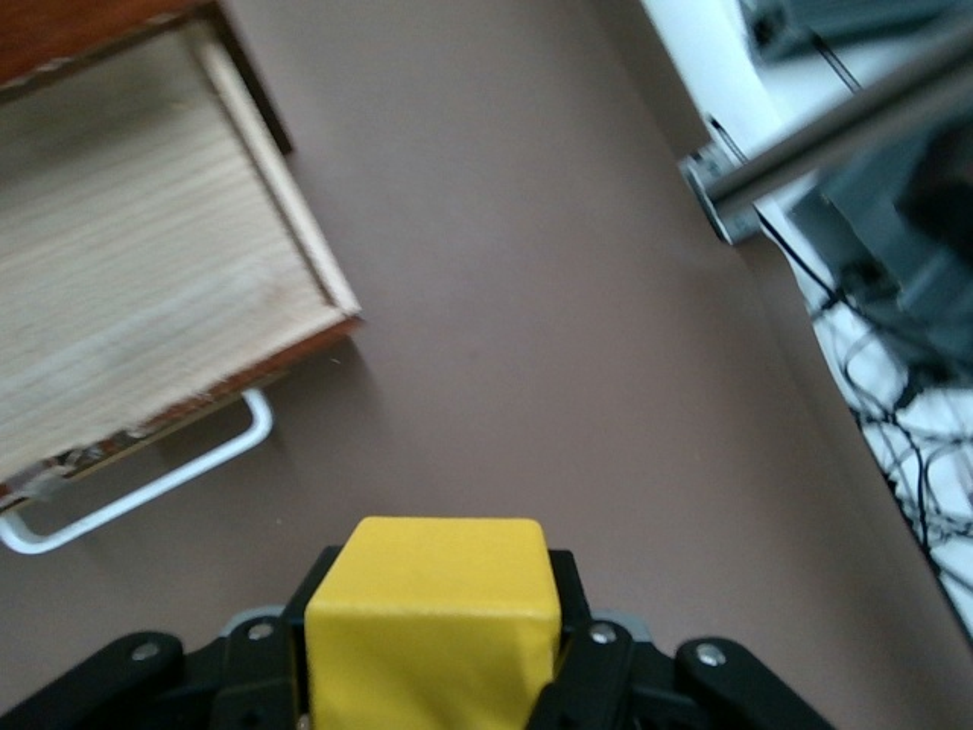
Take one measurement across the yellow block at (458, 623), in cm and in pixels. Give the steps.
Actual span ≈ 5.0 cm
Endpoints: (306, 623), (560, 623)
Span in pixels = 560 - 306 = 254 px
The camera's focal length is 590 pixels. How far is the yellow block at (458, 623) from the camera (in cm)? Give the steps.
Distance = focal length · actual span / span in pixels = 590 · 5.0 / 254 = 11.6 cm
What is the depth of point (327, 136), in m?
0.513
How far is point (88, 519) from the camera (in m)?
0.340
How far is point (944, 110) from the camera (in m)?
0.349
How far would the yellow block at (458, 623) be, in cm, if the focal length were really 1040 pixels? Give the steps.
Distance = focal length · actual span / span in pixels = 1040 · 5.0 / 254 = 20.5 cm
